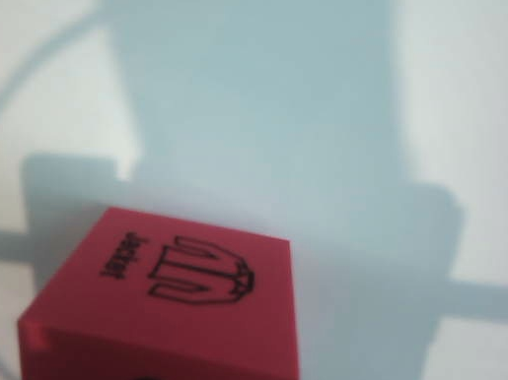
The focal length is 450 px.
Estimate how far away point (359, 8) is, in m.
0.103
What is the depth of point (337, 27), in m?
0.106
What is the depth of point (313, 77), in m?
0.110
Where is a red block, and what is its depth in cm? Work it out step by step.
Pixel: (163, 326)
Opposite edges: (19, 331), (295, 331)
Apparent size = 295 - 19 = 276 px
Physical size ≈ 5.1 cm
Depth = focal length * physical size / apparent size = 450 * 5.1 / 276 = 8.3 cm
